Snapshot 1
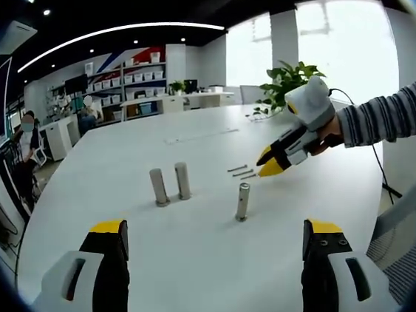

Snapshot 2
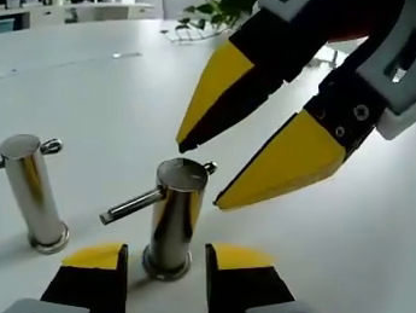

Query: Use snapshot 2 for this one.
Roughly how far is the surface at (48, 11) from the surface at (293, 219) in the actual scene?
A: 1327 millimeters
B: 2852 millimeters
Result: B: 2852 millimeters
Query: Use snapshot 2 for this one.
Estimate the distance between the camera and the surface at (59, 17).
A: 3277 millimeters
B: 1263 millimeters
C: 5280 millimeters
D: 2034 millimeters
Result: D: 2034 millimeters
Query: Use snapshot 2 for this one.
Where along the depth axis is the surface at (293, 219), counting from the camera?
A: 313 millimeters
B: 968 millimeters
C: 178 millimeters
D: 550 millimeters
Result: C: 178 millimeters
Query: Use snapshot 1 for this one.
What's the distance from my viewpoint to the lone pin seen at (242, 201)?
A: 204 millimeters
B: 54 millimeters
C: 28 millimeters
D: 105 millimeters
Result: A: 204 millimeters
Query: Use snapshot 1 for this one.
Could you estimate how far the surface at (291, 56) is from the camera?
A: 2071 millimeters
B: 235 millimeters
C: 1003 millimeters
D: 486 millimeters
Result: A: 2071 millimeters
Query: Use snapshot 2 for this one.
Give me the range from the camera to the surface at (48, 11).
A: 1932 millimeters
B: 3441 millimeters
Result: A: 1932 millimeters
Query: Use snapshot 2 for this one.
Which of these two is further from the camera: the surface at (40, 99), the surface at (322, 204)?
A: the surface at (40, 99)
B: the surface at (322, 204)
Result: A: the surface at (40, 99)
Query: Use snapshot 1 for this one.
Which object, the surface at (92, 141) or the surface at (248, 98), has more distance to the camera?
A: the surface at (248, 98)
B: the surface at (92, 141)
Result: A: the surface at (248, 98)
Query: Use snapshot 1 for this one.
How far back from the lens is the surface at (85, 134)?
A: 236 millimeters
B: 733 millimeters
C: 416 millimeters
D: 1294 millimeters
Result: B: 733 millimeters
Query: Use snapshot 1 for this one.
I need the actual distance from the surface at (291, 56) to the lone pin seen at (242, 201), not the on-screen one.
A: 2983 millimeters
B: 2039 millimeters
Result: A: 2983 millimeters
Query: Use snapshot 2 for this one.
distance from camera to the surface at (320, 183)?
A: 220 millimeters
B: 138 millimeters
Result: A: 220 millimeters
